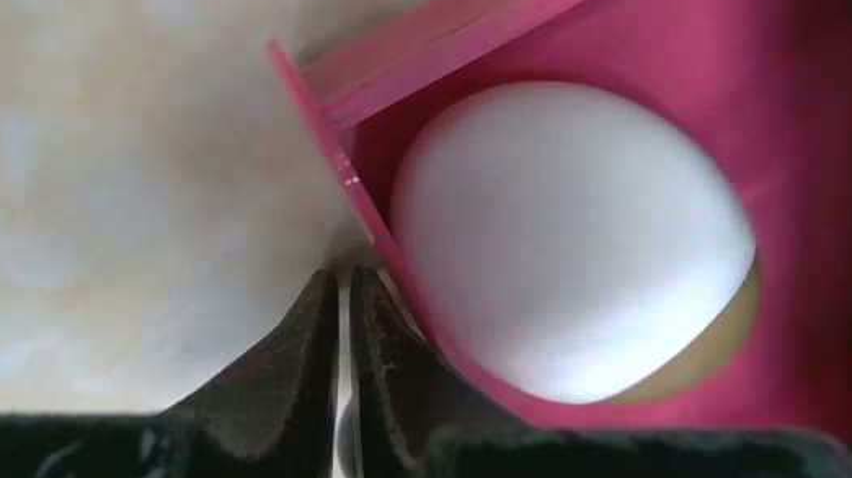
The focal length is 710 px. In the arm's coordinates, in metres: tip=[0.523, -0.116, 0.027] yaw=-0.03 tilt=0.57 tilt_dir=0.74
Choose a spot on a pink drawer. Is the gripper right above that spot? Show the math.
Pink drawer: at (652, 4)
Going straight down, the gripper lands at: (338, 274)
Error right in the image ≈ 0.054 m
Error up in the image ≈ 0.058 m
Image right, in the arm's axes = (cos(yaw), sin(yaw)) = (cos(-0.03), sin(-0.03)) = (1.000, -0.030)
Image up, in the arm's axes = (-sin(yaw), cos(yaw)) = (0.030, 1.000)
Move = error right · image right + error up · image up = 0.054 · (1.000, -0.030) + 0.058 · (0.030, 1.000) = (0.056, 0.056) m
New position = tip + move = (0.523, -0.116) + (0.056, 0.056) = (0.579, -0.060) m
Distance to move = √(0.056² + 0.056²) = 0.079 m
Lined up (within 0.02 m)? 0.079 ≥ 0.02, so no
